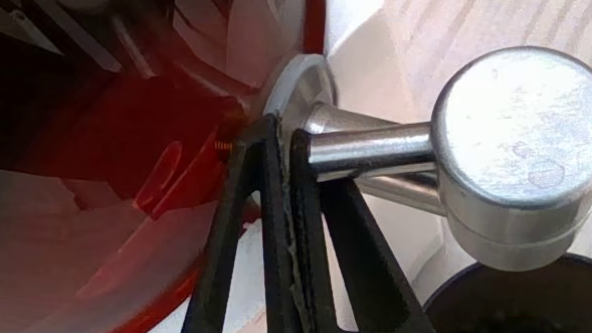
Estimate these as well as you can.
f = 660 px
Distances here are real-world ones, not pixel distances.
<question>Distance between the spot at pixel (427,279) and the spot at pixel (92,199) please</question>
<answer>That's roughly 270 millimetres.</answer>
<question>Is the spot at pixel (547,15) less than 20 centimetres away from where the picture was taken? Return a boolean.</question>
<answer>false</answer>
